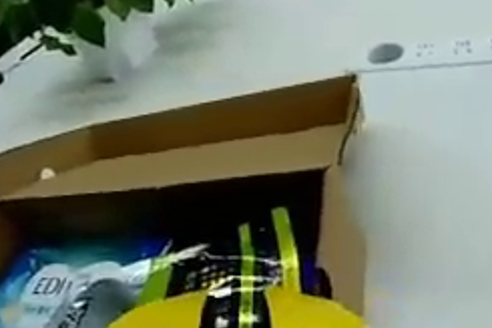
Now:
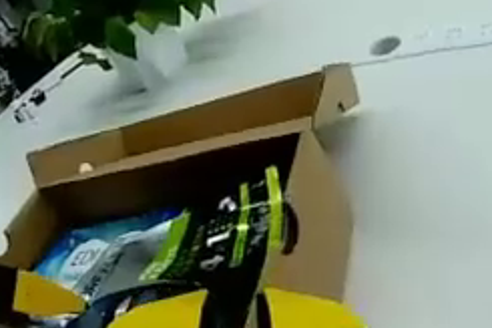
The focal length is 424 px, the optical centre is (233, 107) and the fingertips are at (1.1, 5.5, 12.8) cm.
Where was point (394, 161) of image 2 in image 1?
[406, 184]
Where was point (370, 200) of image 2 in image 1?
[383, 226]
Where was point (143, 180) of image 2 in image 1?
[117, 200]
